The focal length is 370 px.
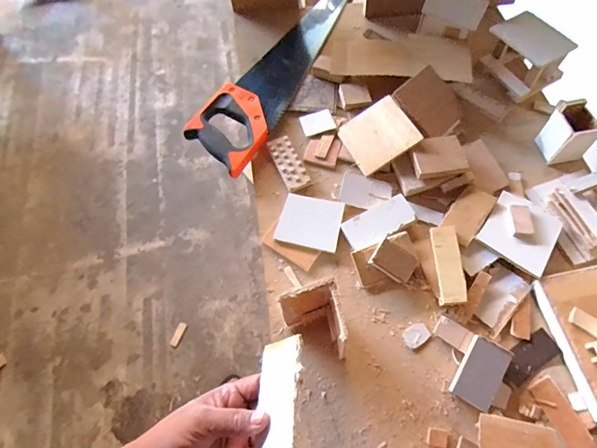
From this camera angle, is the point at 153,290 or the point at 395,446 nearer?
the point at 395,446

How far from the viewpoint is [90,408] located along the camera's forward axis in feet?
4.08

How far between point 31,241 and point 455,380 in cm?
163.8

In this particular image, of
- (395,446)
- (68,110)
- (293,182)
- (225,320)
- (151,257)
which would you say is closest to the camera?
(395,446)

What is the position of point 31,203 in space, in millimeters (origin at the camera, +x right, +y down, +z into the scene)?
(-1042, -79, 1551)

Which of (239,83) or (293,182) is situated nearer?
(293,182)

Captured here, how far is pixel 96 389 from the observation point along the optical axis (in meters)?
1.26

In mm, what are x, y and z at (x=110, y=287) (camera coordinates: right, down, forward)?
(-672, 228, 1400)

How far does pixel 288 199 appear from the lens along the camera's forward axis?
54.9 cm

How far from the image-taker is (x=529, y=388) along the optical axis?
43.3 centimetres

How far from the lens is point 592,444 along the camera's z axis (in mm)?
399

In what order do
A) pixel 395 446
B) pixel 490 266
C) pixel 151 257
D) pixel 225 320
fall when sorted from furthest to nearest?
pixel 151 257
pixel 225 320
pixel 490 266
pixel 395 446

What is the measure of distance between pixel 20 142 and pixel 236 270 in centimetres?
107.6

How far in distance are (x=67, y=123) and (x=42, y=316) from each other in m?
0.83

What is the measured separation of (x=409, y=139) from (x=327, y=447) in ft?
1.38

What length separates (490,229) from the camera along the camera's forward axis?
0.50m

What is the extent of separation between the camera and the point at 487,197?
0.52m

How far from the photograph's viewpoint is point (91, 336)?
1.34 m

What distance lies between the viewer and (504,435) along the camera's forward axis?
15.82 inches

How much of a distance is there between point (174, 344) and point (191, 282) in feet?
0.70

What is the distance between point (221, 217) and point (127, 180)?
44.4cm

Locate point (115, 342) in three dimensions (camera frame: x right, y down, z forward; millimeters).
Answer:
(-611, 401, 1309)

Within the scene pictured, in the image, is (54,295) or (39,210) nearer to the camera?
(54,295)
